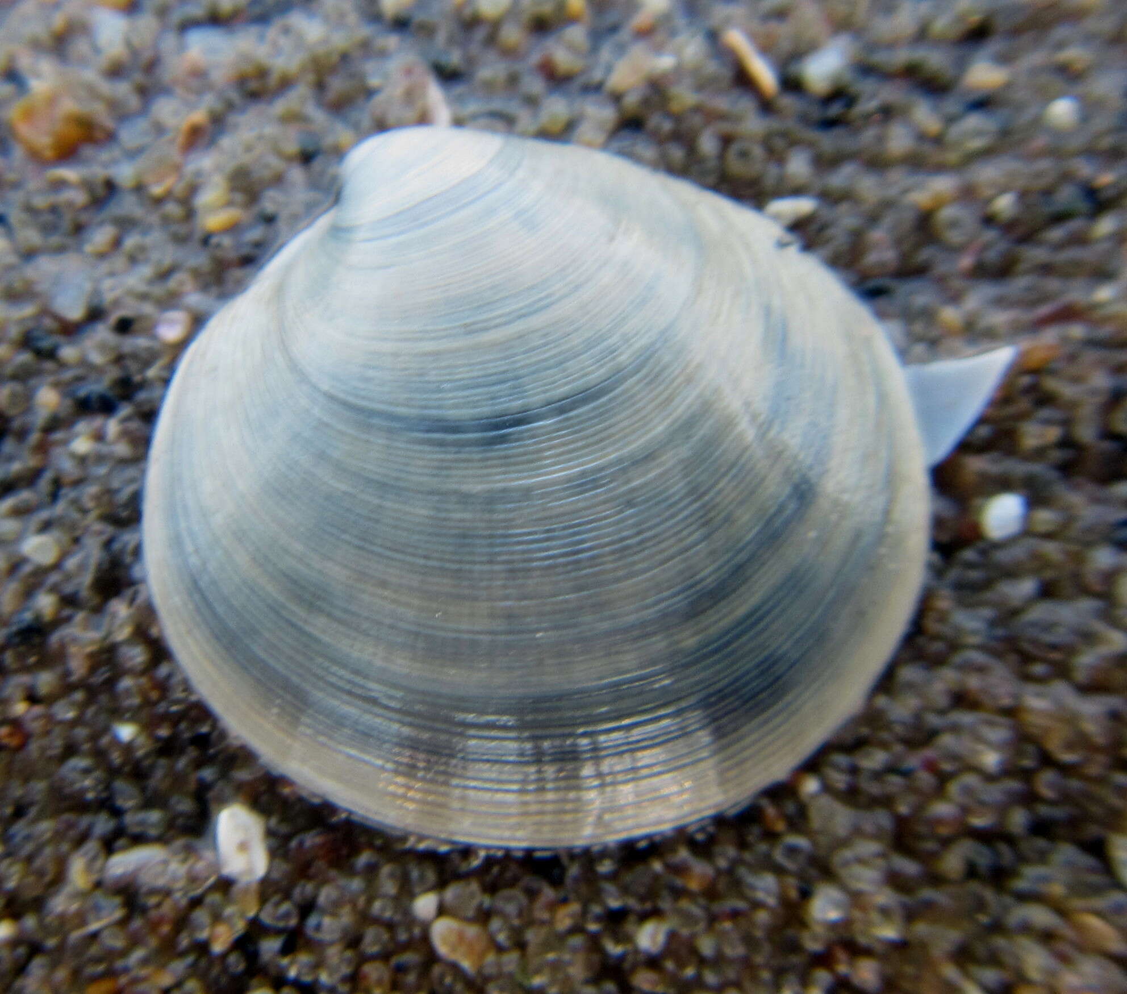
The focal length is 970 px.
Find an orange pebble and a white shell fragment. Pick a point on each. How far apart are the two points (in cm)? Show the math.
Orange pebble: pixel (53, 124), depth: about 4.5 cm
White shell fragment: pixel (533, 499), depth: about 3.2 cm
Difference across the image: about 2.9 cm
Depth difference = 4.5 - 3.2 = 1.3 cm
Straight-line distance = sqrt(difference across the image^2 + depth difference^2) = sqrt(2.9^2 + 1.3^2) = 3.2 cm
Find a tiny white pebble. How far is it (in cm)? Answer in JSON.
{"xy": [241, 843], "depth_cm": 3.6}
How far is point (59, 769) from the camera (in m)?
0.037
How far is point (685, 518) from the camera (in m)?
0.033
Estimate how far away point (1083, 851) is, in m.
0.034
